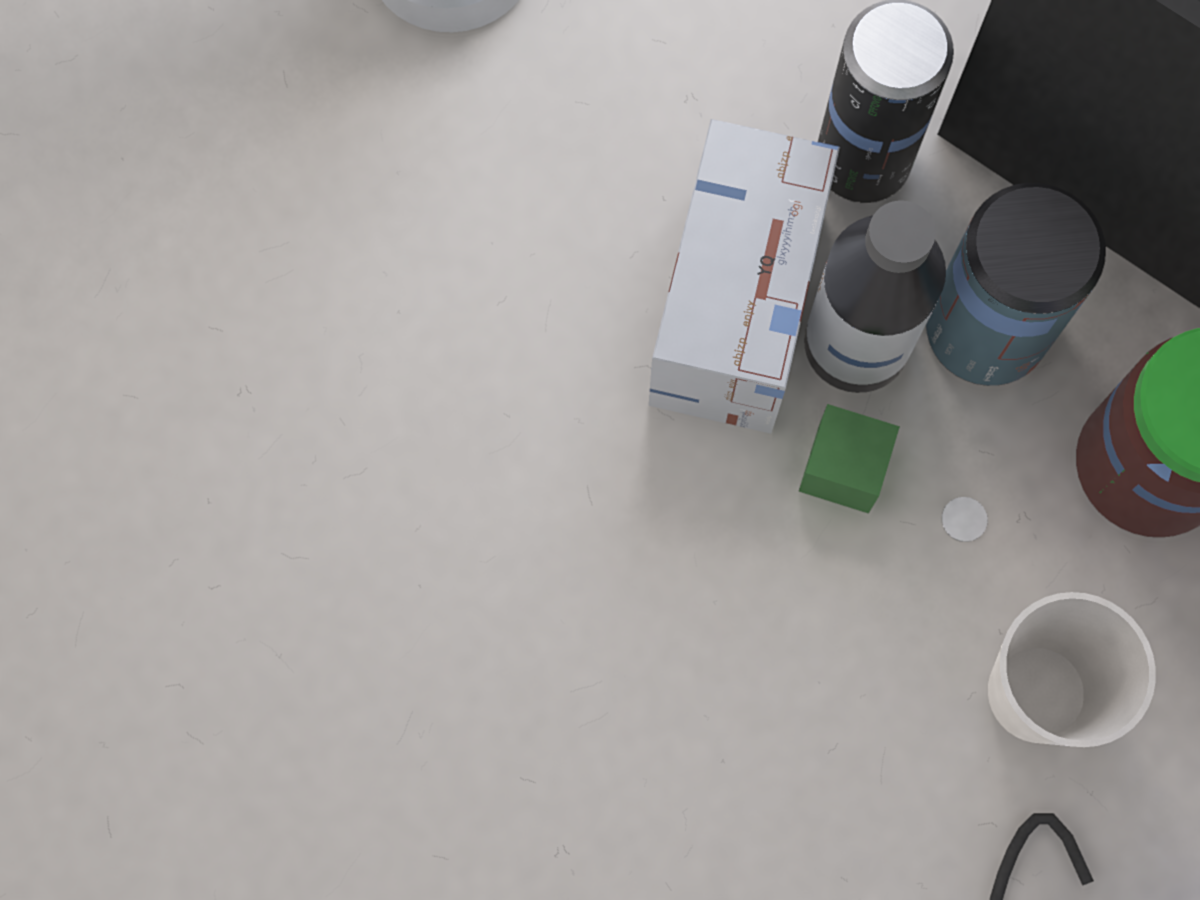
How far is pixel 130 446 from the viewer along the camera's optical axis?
0.965m

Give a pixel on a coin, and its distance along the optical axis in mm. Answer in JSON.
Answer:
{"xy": [964, 519], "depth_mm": 951}

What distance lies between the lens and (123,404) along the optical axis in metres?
0.972

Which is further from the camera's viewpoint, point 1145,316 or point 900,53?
point 1145,316

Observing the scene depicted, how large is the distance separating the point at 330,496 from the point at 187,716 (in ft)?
0.437

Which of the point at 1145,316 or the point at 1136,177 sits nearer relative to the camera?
the point at 1136,177

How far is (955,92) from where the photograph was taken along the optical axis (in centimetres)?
96.1

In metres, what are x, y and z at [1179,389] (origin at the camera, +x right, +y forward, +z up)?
(0.268, 0.849, 0.028)

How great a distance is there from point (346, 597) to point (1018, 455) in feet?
1.174

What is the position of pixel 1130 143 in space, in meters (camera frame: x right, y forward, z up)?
(0.258, 0.894, 0.149)

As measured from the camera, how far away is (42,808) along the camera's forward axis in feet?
3.005

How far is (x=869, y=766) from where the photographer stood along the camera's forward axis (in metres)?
0.920

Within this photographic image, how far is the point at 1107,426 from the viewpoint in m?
0.895

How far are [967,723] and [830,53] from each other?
14.84 inches

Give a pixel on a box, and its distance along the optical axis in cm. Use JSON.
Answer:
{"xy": [741, 276], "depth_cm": 90.4}

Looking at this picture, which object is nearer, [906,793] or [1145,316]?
[906,793]

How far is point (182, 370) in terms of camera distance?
976 mm

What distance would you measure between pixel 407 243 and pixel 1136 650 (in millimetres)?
433

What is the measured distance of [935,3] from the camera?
3.387ft
